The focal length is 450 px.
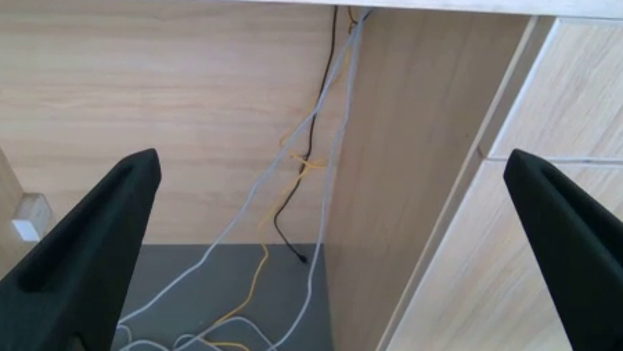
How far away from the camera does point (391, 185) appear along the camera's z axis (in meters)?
0.65

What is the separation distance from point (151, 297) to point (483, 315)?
2.745ft

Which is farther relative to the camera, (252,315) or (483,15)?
(252,315)

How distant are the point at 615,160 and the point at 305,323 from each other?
2.873 feet

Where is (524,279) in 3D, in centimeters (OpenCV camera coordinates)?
(24.6, 12.1, 54.2)

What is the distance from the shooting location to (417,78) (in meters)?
0.56

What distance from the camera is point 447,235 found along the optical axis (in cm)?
46.8

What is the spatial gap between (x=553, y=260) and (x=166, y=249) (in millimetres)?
1225

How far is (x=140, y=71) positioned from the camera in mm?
877

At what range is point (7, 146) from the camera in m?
0.98

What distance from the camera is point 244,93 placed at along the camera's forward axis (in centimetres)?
92.6

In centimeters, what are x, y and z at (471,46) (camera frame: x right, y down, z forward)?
(14.3, -11.5, 42.2)

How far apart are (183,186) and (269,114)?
0.977 feet

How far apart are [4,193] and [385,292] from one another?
838 mm

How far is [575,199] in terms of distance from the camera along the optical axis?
0.11m

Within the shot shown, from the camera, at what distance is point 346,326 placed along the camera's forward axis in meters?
0.94

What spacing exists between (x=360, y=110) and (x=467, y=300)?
395mm

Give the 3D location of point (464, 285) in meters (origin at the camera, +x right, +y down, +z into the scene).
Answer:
(0.178, 0.128, 0.543)

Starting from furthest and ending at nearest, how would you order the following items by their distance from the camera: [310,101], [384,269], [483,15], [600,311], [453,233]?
[310,101] > [384,269] > [453,233] > [483,15] > [600,311]

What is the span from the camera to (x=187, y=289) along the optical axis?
116.8 cm

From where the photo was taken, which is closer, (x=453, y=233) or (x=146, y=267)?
(x=453, y=233)

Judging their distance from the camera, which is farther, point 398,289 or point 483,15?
point 398,289

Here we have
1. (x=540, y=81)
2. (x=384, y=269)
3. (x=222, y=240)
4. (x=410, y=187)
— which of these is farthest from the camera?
(x=222, y=240)
